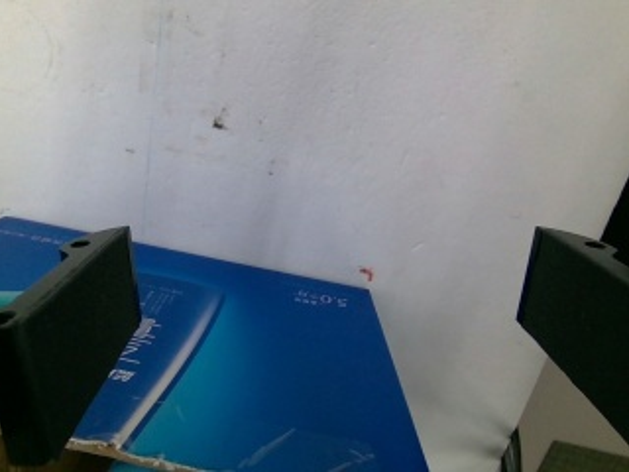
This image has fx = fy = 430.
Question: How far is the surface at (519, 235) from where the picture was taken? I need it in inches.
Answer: 11.4 inches

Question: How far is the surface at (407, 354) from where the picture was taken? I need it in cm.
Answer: 31.4 centimetres

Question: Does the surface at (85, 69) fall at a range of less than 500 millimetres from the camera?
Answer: yes

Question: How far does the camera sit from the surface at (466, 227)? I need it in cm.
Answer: 28.4 centimetres

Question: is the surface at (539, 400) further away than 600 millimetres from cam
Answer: no

